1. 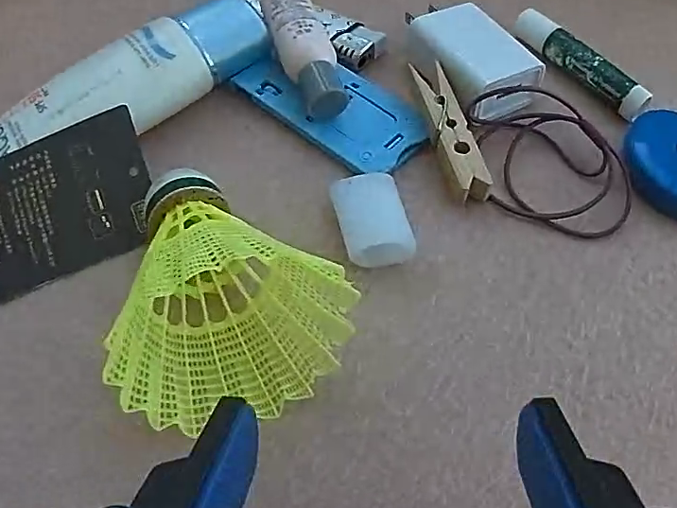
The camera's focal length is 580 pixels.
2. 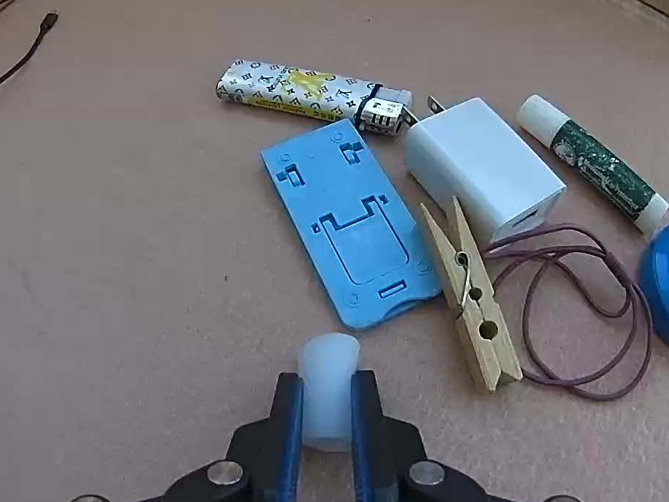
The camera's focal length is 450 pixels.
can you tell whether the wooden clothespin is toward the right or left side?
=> right
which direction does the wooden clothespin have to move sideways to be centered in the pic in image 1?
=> left
